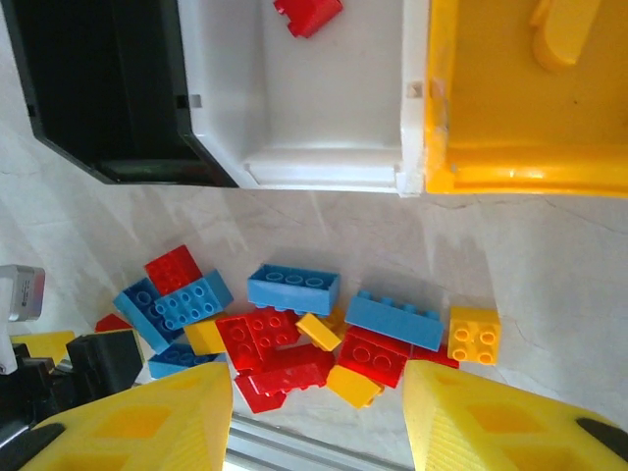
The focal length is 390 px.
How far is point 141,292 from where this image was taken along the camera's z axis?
34.5 cm

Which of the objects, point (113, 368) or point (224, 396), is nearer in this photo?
point (224, 396)

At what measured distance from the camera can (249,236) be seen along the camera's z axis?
0.310 metres

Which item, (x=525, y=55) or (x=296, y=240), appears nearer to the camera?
(x=525, y=55)

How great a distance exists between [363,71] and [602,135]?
14.1 centimetres

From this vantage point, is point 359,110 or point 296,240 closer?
point 359,110

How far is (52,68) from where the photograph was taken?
23.6cm

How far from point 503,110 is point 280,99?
0.462 feet

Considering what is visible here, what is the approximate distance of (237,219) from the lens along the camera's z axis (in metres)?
0.308

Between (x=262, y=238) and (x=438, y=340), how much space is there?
0.149m

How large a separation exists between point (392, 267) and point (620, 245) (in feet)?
0.452

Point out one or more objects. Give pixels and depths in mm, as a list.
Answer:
- long blue brick (292, 287): 275 mm

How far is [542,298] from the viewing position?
253 mm

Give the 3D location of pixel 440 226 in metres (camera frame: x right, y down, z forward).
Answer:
(0.088, -0.007, 0.260)

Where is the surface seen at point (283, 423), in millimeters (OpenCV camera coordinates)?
(-25, 176, 363)

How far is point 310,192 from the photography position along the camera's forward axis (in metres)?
0.282

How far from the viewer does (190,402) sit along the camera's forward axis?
0.070 metres

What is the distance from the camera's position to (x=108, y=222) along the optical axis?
354 mm
